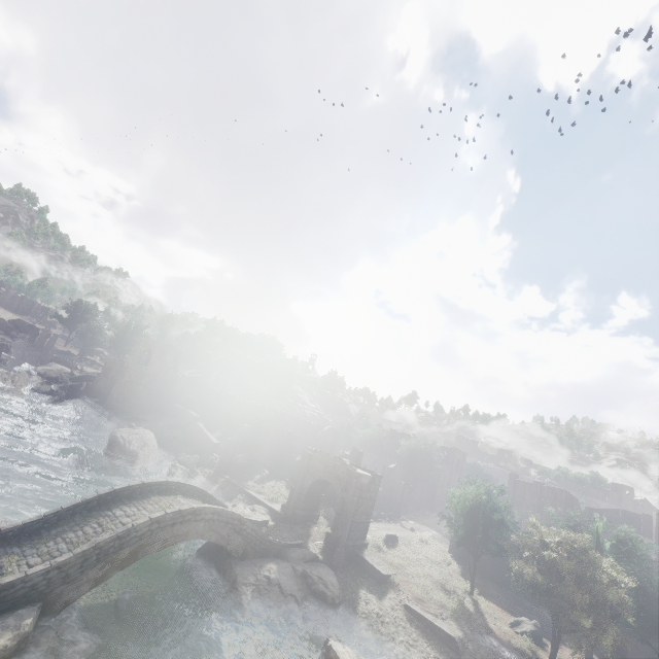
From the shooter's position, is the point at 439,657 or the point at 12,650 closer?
the point at 12,650

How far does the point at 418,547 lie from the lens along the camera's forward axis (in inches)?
1366

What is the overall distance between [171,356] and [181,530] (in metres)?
39.5

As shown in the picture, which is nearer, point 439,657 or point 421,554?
point 439,657

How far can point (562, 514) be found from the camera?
56.8m

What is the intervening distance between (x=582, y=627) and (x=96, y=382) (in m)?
61.5

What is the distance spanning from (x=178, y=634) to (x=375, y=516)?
93.2 ft

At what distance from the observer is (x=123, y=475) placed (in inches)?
1261

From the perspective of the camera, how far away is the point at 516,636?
2297 centimetres

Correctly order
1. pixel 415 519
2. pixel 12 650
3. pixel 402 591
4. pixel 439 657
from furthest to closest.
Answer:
1. pixel 415 519
2. pixel 402 591
3. pixel 439 657
4. pixel 12 650

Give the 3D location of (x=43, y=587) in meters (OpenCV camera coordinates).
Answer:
(-10.74, 9.70, 12.39)

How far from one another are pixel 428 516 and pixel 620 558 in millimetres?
36394

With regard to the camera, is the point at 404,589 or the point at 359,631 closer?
the point at 359,631

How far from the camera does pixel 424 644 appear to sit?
1970 cm

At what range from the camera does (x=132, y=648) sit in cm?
1381

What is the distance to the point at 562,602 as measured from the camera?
64.2ft

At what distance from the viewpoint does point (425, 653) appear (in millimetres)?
19062

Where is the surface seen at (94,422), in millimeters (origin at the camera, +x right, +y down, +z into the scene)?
(-30415, 12046, 42594)

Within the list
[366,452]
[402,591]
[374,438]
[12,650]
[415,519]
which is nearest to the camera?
[12,650]

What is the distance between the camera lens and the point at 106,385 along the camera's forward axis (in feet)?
169

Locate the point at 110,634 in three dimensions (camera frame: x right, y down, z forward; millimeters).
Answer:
(-9307, 12986, 14016)

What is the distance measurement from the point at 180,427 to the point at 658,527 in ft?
209

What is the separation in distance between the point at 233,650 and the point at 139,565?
7691 millimetres
